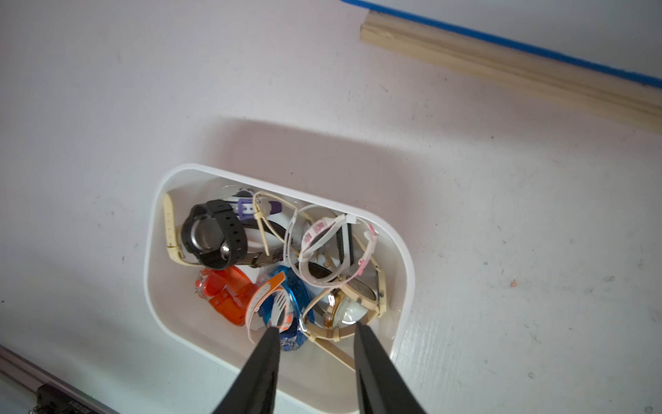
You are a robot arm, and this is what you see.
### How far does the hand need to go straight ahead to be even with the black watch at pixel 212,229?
Approx. 0.14 m

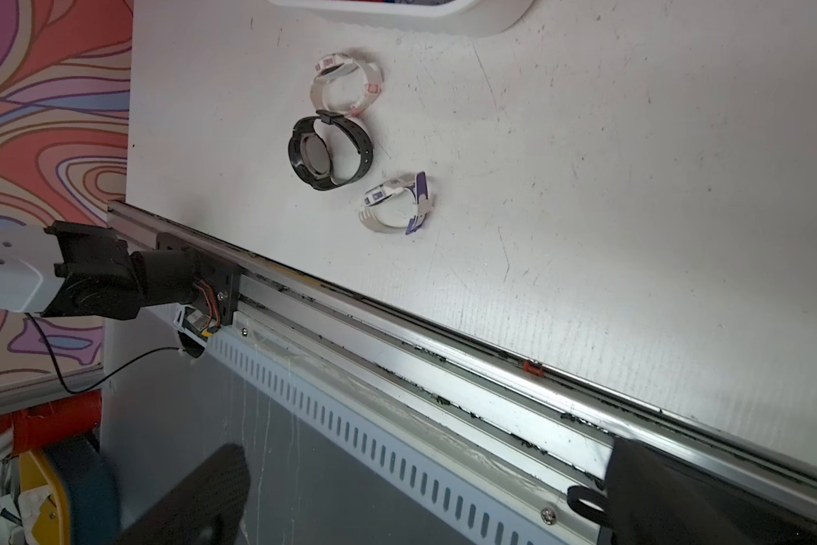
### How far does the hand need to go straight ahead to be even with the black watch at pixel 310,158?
Approx. 0.27 m

